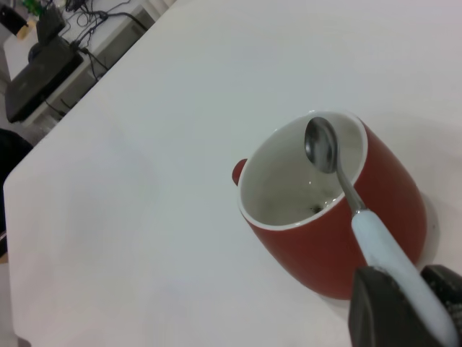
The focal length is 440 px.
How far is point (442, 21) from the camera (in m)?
0.36
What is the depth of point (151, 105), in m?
0.59
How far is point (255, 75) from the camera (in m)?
0.48
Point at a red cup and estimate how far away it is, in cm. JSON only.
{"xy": [292, 204], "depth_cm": 26.4}
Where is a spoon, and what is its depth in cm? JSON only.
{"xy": [413, 285], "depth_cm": 11.7}
